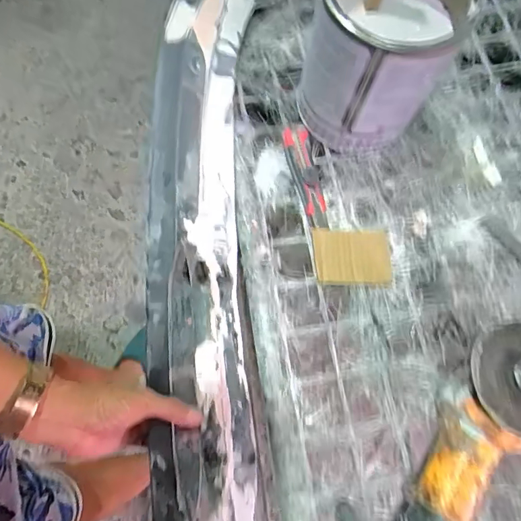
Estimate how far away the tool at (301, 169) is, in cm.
56.8
